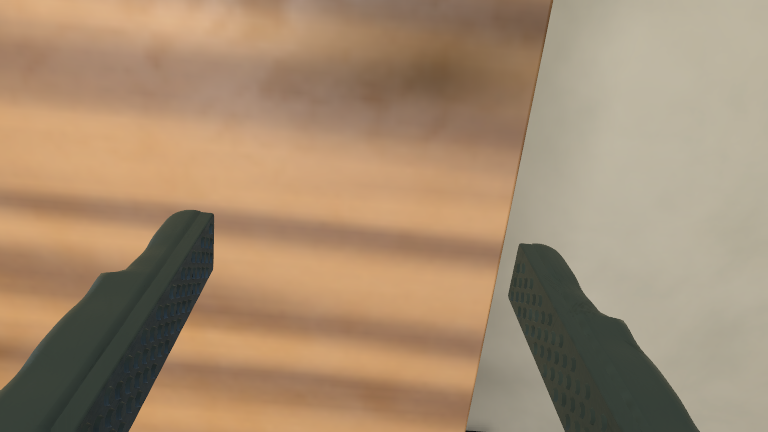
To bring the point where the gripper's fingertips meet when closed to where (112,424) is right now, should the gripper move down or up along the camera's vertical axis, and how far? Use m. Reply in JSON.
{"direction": "down", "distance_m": 0.022}

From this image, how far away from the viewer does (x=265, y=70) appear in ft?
1.02

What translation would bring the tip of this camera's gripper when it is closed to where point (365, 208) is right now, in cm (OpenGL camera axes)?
(-0.5, 1.5, -17.8)

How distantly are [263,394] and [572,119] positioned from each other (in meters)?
0.86

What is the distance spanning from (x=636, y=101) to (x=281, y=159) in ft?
3.04

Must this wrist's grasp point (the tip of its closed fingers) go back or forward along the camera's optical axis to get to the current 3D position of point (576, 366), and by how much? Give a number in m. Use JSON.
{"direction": "back", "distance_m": 0.048}

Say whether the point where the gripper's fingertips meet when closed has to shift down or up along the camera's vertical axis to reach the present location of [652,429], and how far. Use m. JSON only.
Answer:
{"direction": "down", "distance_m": 0.023}

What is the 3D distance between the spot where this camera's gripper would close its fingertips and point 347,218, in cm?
18.2

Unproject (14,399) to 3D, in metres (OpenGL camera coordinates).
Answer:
(-0.053, -0.026, -0.089)

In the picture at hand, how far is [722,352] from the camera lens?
1.35 m

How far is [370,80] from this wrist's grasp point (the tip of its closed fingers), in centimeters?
16.4

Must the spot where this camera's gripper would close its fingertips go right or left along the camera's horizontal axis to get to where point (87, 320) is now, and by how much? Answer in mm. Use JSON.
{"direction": "left", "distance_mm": 47}

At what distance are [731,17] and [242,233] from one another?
1.00 metres

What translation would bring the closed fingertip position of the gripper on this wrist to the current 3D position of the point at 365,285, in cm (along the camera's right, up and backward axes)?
(-0.6, -3.1, -20.2)

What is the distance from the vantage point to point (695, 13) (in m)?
1.02

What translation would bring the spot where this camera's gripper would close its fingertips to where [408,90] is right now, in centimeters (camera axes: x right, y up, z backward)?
(1.7, 7.4, -14.6)

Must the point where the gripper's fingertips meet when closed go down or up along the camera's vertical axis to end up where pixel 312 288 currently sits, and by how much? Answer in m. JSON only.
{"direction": "down", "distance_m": 0.033}

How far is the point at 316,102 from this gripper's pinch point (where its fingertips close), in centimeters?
16.8

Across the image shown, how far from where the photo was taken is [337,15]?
297 millimetres

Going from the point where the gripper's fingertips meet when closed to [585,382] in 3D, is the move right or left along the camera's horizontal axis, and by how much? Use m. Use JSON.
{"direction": "right", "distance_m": 0.042}
